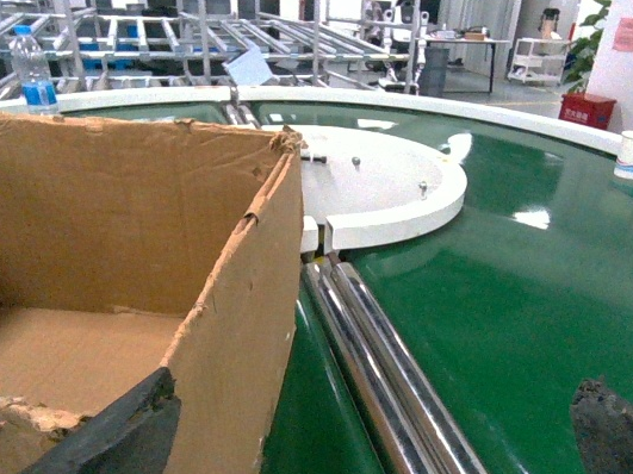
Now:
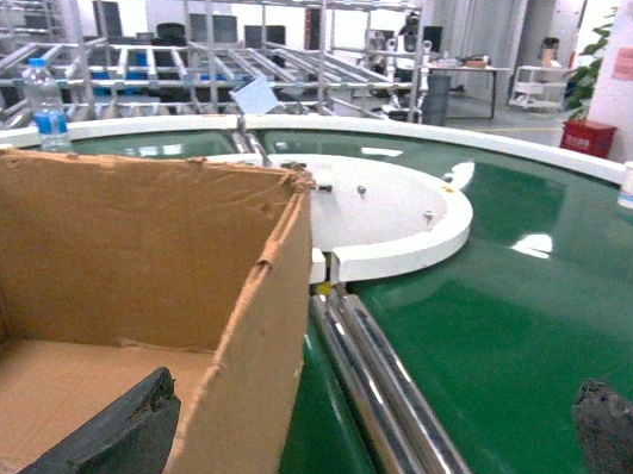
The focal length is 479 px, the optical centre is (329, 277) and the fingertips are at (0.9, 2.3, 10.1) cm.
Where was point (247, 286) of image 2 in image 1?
[233, 236]
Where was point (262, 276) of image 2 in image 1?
[249, 228]
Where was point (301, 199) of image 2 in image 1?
[290, 158]
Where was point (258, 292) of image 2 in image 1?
[244, 243]
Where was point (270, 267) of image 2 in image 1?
[256, 220]
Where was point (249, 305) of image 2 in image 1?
[235, 254]
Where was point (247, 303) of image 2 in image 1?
[232, 251]
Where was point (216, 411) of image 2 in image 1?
[201, 352]
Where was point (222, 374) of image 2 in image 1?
[206, 316]
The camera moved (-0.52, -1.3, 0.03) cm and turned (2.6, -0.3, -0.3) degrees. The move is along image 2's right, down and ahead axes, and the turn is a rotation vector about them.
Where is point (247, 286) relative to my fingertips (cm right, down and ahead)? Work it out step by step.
In image 1: (233, 236)
Lens distortion: small
Corrected for the turn = (233, 236) rotated by (-2.6, 0.3, 0.3) degrees = (236, 257)
Parallax in y = 257 - 286 = -29 px
Pixels from centre = 257 - 277 = -20 px
Depth = (focal length * move down - pixels from centre * move ahead) / parallax = (479 * (-1.3) - (-20) * 0.03) / (-29) = (-622.7 - (-0.6)) / (-29) = -622.1 / (-29) = 21.5 cm
Right of the camera = (x - centre x) * depth / focal length = (247 - 329) * 21.5 / 479 = -3.7 cm
Down from the camera = (y - centre y) * depth / focal length = (286 - 277) * 21.5 / 479 = 0.4 cm
Offset = (right, down, depth) - fingertips = (-3.7, 0.4, 21.5) - (0.9, 2.3, 10.1) = (-4.6, -1.9, 11.4) cm
Between the fingers? no
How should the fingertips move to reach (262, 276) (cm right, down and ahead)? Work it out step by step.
In image 1: (249, 228)
Lens distortion: small
Corrected for the turn = (249, 228) rotated by (-2.6, 0.3, 0.3) degrees = (252, 250)
Parallax in y = 250 - 276 = -26 px
Pixels from centre = 250 - 277 = -27 px
Depth = (focal length * move down - pixels from centre * move ahead) / parallax = (479 * (-1.3) - (-27) * 0.03) / (-26) = (-622.7 - (-0.81)) / (-26) = -621.89 / (-26) = 23.9 cm
Right of the camera = (x - centre x) * depth / focal length = (262 - 329) * 23.9 / 479 = -3.3 cm
Down from the camera = (y - centre y) * depth / focal length = (276 - 277) * 23.9 / 479 = 0.0 cm
Offset = (right, down, depth) - fingertips = (-3.3, 0.0, 23.9) - (0.9, 2.3, 10.1) = (-4.2, -2.3, 13.8) cm
Between the fingers? no
